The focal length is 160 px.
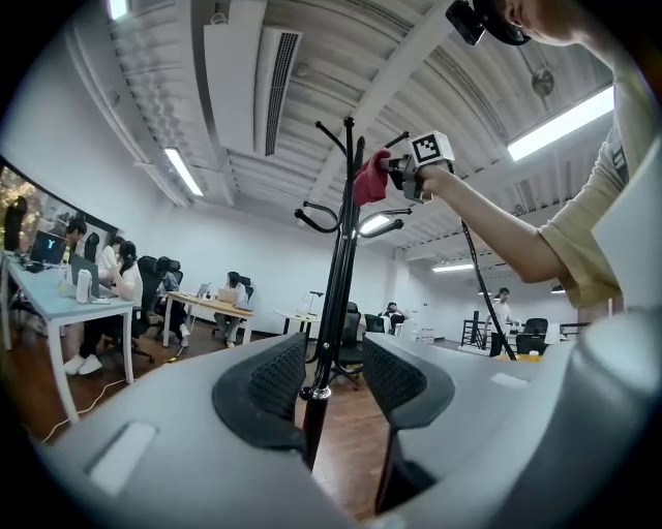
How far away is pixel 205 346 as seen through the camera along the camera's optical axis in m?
1.799

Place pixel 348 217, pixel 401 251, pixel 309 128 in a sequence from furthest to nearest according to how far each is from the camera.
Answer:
1. pixel 401 251
2. pixel 309 128
3. pixel 348 217

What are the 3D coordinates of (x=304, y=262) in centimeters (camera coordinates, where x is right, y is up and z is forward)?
(-65.2, -7.6, 342.2)

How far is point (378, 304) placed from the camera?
3886mm

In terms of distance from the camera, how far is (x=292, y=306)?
3197mm

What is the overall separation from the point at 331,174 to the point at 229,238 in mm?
2532

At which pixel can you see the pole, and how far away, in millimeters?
(337, 270), 348 millimeters

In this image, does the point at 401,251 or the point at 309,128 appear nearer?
the point at 309,128

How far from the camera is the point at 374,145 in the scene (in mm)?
1604

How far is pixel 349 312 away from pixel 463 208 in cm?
224.9

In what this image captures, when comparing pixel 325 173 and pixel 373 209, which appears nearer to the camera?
pixel 325 173

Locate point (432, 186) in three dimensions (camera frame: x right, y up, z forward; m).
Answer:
(0.217, 0.161, 0.292)

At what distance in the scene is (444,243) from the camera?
3.173 meters

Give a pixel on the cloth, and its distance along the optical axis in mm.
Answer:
(369,179), 383 mm

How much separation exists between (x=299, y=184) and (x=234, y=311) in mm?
2274

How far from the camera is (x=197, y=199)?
9.178 feet

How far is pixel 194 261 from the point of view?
2.635 meters

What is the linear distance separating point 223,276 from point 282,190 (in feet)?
6.949

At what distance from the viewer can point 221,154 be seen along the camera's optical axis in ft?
5.890
